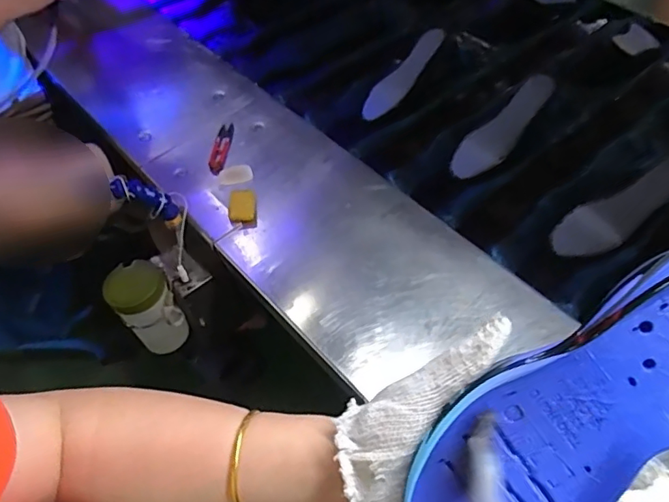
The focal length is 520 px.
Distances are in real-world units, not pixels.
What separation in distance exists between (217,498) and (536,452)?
193 millimetres

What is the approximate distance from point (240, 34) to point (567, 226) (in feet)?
2.421

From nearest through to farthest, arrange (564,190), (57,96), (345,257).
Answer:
(345,257) < (564,190) < (57,96)

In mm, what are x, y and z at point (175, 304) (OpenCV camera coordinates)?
(-217, 74, 711)

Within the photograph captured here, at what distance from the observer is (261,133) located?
0.795 m

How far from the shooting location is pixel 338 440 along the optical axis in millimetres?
302

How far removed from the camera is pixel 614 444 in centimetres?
27.0

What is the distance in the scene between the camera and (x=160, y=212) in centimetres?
68.7

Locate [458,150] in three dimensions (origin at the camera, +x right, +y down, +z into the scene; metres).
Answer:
(0.190, -0.153, 0.796)

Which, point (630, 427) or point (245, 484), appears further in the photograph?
point (245, 484)

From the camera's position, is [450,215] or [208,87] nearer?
[450,215]

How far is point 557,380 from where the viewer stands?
27.2 cm

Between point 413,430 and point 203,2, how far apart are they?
1.092 metres

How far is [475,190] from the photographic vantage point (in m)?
0.776

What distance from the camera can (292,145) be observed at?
0.773m

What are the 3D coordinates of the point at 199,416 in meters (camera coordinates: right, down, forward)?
(-0.086, 0.105, 0.330)

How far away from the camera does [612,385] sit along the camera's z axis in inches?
10.55

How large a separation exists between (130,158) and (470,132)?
0.524 metres

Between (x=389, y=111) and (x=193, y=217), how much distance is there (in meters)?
0.385

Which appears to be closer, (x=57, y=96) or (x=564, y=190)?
(x=564, y=190)

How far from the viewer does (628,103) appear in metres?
0.979

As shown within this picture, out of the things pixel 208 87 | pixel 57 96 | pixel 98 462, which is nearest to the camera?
pixel 98 462

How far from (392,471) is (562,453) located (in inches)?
3.63
